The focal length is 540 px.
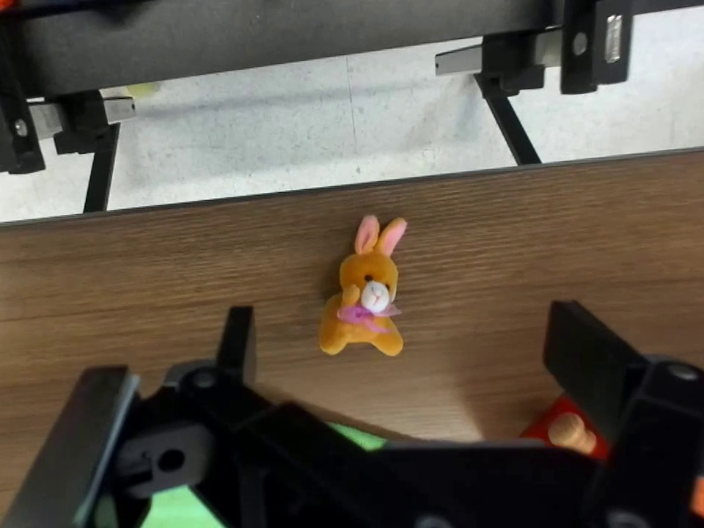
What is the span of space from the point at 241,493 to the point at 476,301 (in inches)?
10.50

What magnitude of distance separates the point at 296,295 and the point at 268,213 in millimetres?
55

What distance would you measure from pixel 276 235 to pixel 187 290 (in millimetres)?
64

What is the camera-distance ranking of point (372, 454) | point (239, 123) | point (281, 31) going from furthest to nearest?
point (239, 123) > point (281, 31) > point (372, 454)

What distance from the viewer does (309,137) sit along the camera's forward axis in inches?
39.46

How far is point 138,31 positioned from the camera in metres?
0.292

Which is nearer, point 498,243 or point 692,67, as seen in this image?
point 498,243

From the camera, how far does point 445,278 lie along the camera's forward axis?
0.337 meters

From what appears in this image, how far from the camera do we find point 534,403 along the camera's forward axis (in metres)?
0.370

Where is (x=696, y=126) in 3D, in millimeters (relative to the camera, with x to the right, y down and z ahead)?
(618, -248, 1017)

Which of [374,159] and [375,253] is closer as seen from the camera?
[375,253]

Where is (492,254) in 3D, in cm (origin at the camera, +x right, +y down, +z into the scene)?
(8.5, -0.6, 33.5)

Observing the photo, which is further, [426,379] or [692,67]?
[692,67]

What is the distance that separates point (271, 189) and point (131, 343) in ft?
2.370

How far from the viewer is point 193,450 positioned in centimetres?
11.1

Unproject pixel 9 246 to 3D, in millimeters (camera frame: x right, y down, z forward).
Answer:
(-200, -11, 302)

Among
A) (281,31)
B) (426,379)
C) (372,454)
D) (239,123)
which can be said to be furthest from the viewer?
(239,123)

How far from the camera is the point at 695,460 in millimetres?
88

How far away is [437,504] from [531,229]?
0.279m

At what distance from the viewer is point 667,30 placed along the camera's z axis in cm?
96.0

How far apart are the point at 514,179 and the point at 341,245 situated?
10.7 cm

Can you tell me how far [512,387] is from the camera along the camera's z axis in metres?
0.364

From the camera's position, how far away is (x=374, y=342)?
0.313 metres
